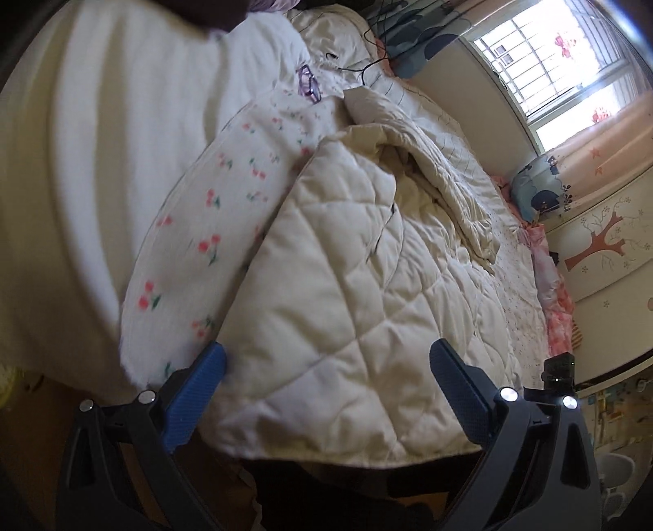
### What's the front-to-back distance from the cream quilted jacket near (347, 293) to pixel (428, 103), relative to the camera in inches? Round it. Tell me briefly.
by 28in

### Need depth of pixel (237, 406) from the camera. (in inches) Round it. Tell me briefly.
It's about 4in away.

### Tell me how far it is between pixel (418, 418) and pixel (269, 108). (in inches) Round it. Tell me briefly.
Around 12in, point to point.

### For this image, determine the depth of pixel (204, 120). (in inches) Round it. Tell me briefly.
I'd say 5in.

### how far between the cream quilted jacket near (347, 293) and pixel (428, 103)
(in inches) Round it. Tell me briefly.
Straight line: 44in.

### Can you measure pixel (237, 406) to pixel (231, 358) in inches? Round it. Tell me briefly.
1in or so.

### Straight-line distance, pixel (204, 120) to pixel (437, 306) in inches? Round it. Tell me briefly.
roughly 9in

